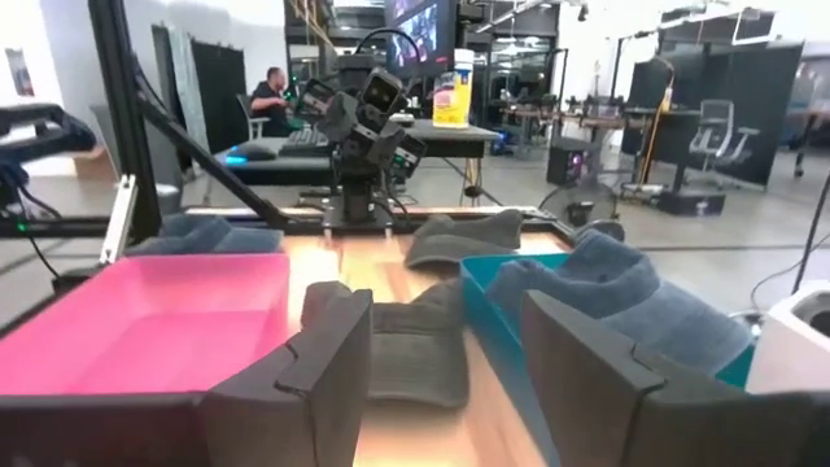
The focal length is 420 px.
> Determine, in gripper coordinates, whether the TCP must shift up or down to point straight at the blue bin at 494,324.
Down
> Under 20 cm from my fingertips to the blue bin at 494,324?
No
